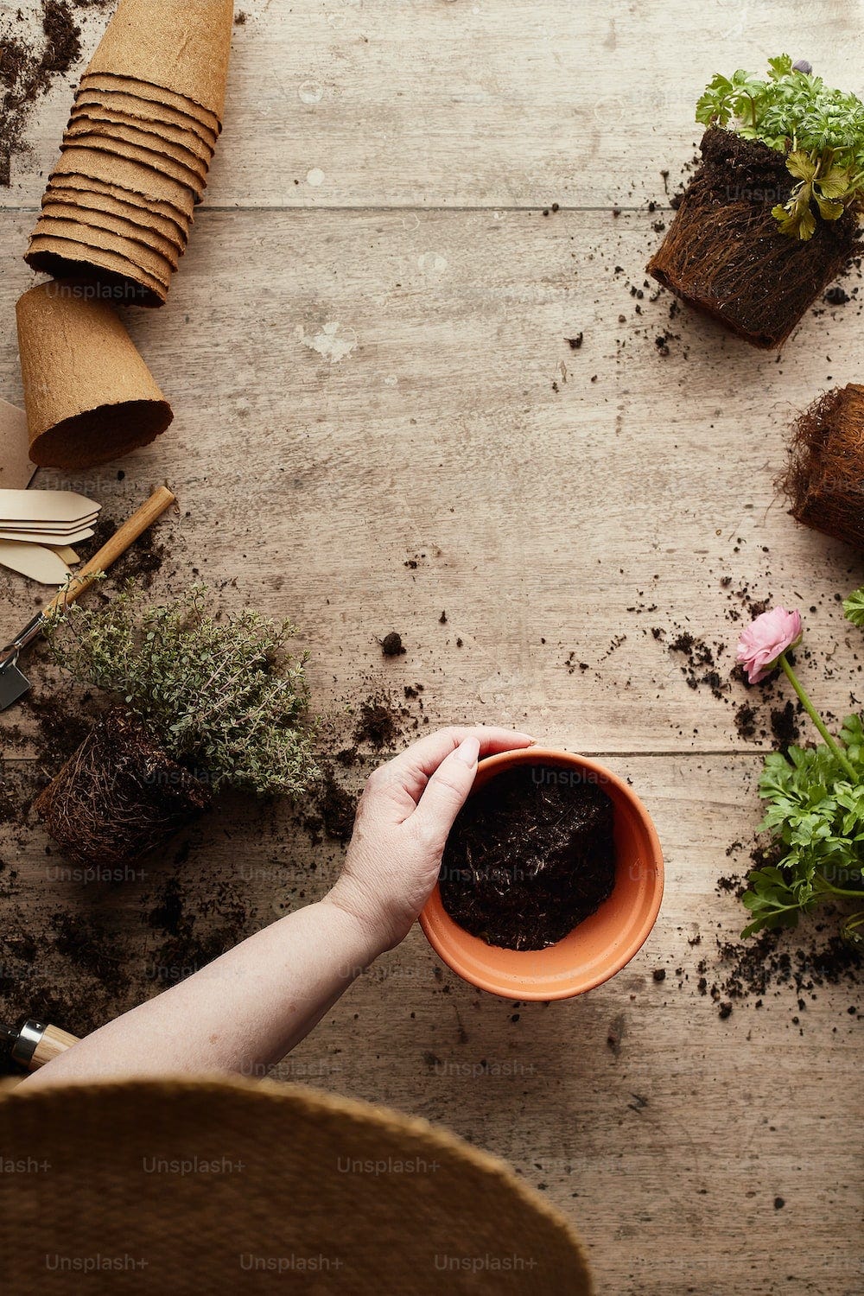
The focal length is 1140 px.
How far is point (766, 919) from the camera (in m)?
0.770
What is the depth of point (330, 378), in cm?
82.2
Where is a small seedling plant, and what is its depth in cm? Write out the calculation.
Position in the image: (200, 683)
Edge pixels: (65, 608), (316, 769)
Size in the image = √((316 − 65)² + (769 − 608)²) = 298 px
True size ≈ 19.7 cm
Depth = focal length × true size / size in the image = 1140 × 19.7 / 298 = 75.4 cm
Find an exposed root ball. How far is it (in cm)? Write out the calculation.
Position in the image: (118, 796)
Edge pixels: (48, 829), (181, 766)
Size in the image = √((181 − 48)² + (829 − 766)²) = 147 px
True size ≈ 9.3 cm
Depth = focal length × true size / size in the image = 1140 × 9.3 / 147 = 72.1 cm
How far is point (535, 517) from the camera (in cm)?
81.9
